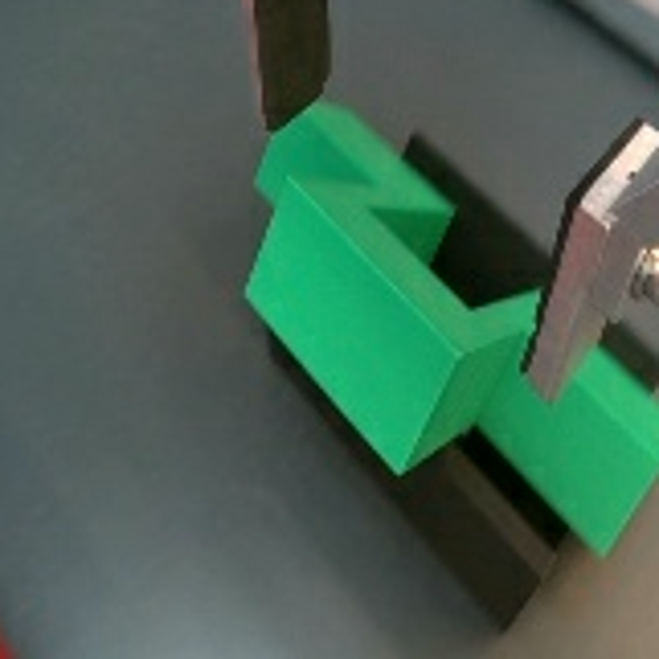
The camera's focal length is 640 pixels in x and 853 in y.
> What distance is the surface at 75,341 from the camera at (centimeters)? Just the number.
26.7
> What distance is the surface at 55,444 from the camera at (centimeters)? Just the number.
24.8
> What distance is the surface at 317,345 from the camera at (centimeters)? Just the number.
17.6
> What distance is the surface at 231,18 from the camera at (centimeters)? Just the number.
35.2
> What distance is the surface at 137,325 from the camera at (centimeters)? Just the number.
27.0
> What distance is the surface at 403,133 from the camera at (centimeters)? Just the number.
31.7
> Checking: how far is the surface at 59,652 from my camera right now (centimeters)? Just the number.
21.6
